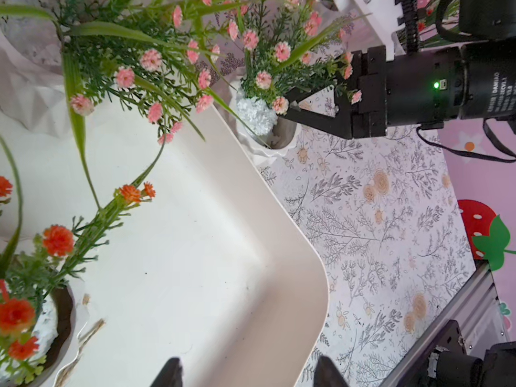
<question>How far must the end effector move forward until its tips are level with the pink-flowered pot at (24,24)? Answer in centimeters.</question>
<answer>15.4 centimeters</answer>
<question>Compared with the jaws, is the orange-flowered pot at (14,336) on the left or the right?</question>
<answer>Left</answer>
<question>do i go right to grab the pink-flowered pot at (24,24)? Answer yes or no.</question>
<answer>No</answer>
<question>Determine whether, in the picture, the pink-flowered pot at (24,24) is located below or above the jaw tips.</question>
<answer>Above</answer>
